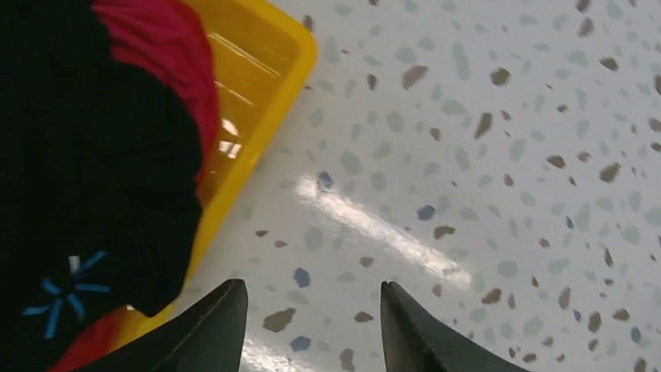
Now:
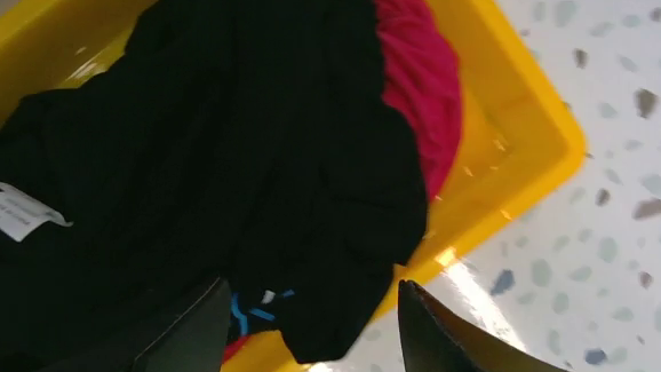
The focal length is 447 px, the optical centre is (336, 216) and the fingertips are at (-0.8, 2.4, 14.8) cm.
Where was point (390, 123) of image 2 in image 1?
[132, 77]
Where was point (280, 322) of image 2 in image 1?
[122, 291]
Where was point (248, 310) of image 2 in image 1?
[72, 288]
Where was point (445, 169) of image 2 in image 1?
[210, 103]
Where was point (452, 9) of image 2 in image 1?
out of view
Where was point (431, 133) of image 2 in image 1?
[178, 75]
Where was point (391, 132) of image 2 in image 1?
[133, 83]
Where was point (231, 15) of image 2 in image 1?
out of view
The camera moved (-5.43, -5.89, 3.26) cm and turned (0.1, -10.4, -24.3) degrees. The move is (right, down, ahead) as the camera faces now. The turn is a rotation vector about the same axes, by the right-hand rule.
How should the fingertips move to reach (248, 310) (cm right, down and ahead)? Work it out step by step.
Match in image 1: (72, 288)
Lens distortion: small
Corrected for the turn = (72, 288) rotated by (-0.1, 10.4, 24.3) degrees = (164, 193)
Disparity in y = 193 − 310 = -117 px
Pixels from centre = 193 − 216 = -23 px
Depth = (focal length × move down − pixels from centre × move ahead) / disparity = (447 × (-5.89) − (-23) × 3.26) / (-117) = (-2632.83 − (-74.98)) / (-117) = -2557.85 / (-117) = 21.9 cm
Right of the camera = (x − centre x) × depth / focal length = (248 − 336) × 21.9 / 447 = -4.3 cm
Down from the camera = (y − centre y) × depth / focal length = (310 − 216) × 21.9 / 447 = 4.6 cm
Offset = (right, down, depth) − fingertips = (-4.3, 4.6, 21.9) − (-0.8, 2.4, 14.8) = (-3.5, 2.2, 7.1) cm
Between the fingers? no
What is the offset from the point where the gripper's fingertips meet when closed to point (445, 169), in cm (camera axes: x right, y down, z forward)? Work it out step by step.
Match in image 1: (210, 103)
Lens distortion: small
Corrected for the turn = (210, 103) rotated by (-0.1, 10.4, 24.3) degrees = (347, 82)
Disparity in x = 347 − 445 = -98 px
Pixels from centre = 347 − 336 = 11 px
Depth = (focal length × move right − pixels from centre × move ahead) / disparity = (447 × (-5.43) − 11 × 3.26) / (-98) = (-2427.21 − 35.86) / (-98) = -2463.07 / (-98) = 25.1 cm
Right of the camera = (x − centre x) × depth / focal length = (445 − 336) × 25.1 / 447 = 6.1 cm
Down from the camera = (y − centre y) × depth / focal length = (169 − 216) × 25.1 / 447 = -2.6 cm
Offset = (right, down, depth) − fingertips = (6.1, -2.6, 25.1) − (-0.8, 2.4, 14.8) = (6.9, -5.0, 10.3) cm
Between the fingers? no
